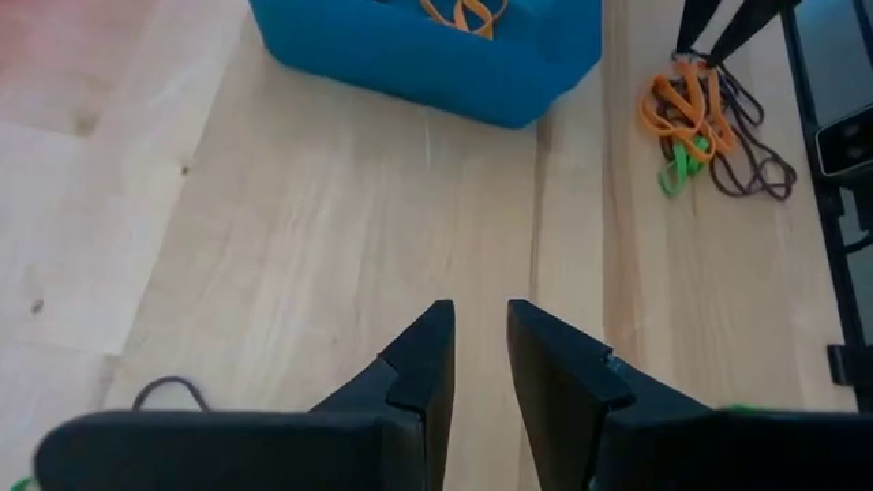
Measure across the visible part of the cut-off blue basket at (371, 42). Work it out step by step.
True size ≈ 16.7 cm
Edge pixels: (284, 64), (595, 64)
Apparent size = 595 - 284 = 311 px
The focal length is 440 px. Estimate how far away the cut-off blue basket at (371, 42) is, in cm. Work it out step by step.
Depth = focal length * true size / apparent size = 440 * 16.7 / 311 = 23.6 cm
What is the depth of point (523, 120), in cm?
26.6
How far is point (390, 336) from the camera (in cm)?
22.0
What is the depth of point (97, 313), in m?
0.192
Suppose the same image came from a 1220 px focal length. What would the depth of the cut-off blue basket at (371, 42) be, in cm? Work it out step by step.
Depth = focal length * true size / apparent size = 1220 * 16.7 / 311 = 65.5 cm
